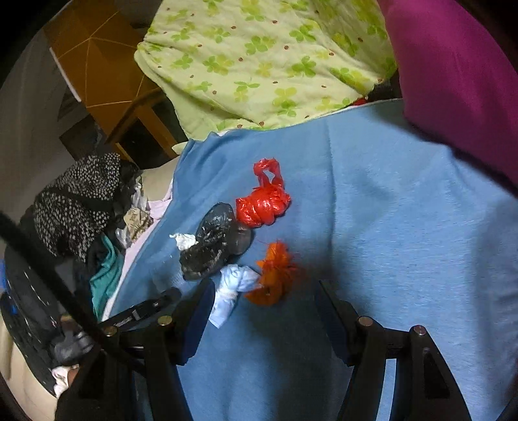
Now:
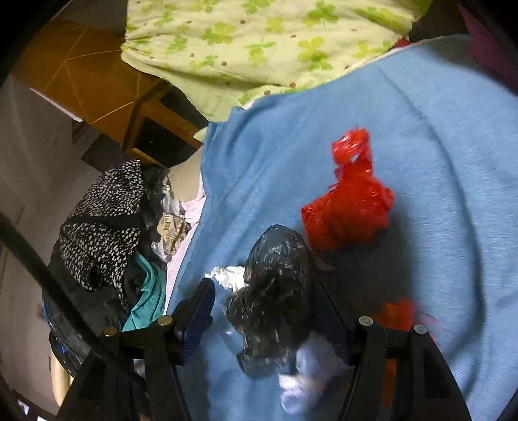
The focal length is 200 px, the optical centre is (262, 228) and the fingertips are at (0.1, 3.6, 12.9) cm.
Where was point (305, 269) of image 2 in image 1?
[231, 228]
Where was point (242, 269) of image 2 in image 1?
[193, 236]
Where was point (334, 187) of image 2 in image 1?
[255, 189]
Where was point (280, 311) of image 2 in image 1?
[213, 248]
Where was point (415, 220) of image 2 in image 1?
[302, 212]
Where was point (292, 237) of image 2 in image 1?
[228, 210]
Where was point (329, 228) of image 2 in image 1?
[248, 210]
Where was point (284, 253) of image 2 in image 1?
[221, 220]
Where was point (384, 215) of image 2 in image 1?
[282, 207]
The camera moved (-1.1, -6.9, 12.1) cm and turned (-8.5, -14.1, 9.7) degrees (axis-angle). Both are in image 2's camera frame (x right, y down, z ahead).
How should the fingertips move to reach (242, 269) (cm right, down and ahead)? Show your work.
In image 1: (193, 236)
Lens distortion: small
With the camera's turn undone = (193, 236) rotated by (8.5, 14.1, -9.7) degrees = (244, 214)
Disparity in y = 214 - 269 = -55 px
Pixels from centre = 214 - 228 = -14 px
Depth = (focal length * move down - pixels from centre * move ahead) / disparity = (200 * (-6.9) - (-14) * 12.1) / (-55) = (-1380 - (-169.4)) / (-55) = -1210.6 / (-55) = 22.0 cm
Right of the camera = (x - centre x) * depth / focal length = (242 - 262) * 22.0 / 200 = -2.2 cm
Down from the camera = (y - centre y) * depth / focal length = (269 - 228) * 22.0 / 200 = 4.5 cm
From the fingertips = (right, down, depth) - fingertips = (-2.2, 4.5, 22.0) - (0.1, 3.6, 12.9) = (-2.3, 0.9, 9.1) cm
Between the fingers? no
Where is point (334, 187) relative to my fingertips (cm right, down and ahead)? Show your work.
In image 1: (255, 189)
Lens distortion: too large to triangulate
Estimated depth ~ 15.2 cm
Right of the camera ~ 5.8 cm
Down from the camera ~ -3.3 cm
From the fingertips = (right, down, depth) - fingertips = (5.8, -3.3, 15.2) - (0.1, 3.6, 12.9) = (5.7, -6.9, 2.3) cm
Between the fingers? no
